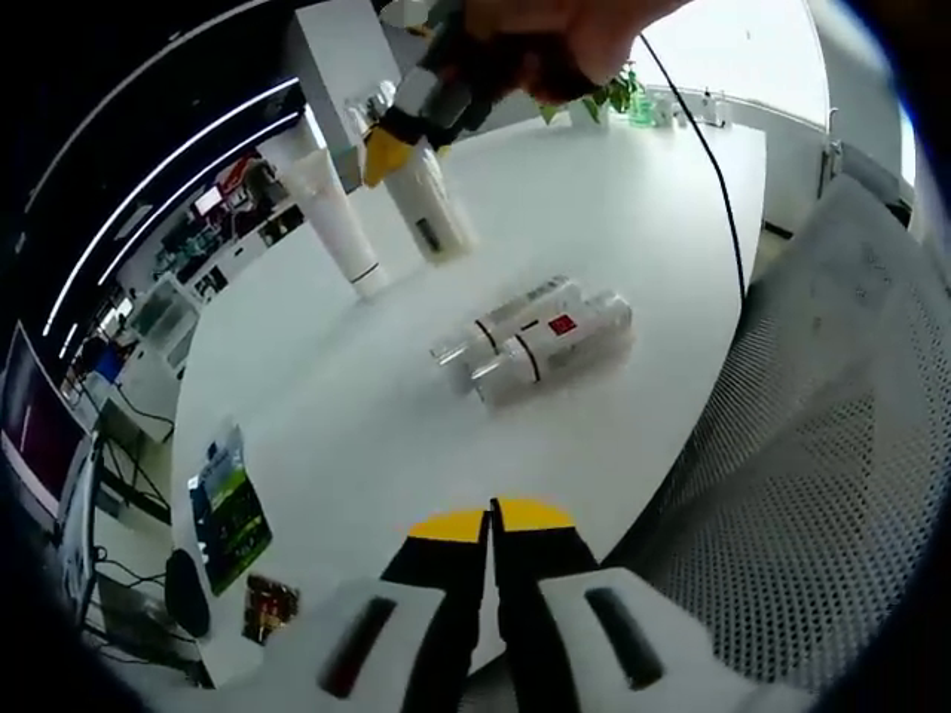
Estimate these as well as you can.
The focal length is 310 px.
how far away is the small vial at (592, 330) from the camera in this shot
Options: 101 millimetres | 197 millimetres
197 millimetres
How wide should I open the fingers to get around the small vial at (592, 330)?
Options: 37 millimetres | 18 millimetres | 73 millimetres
37 millimetres
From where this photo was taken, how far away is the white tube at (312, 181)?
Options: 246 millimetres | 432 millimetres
246 millimetres
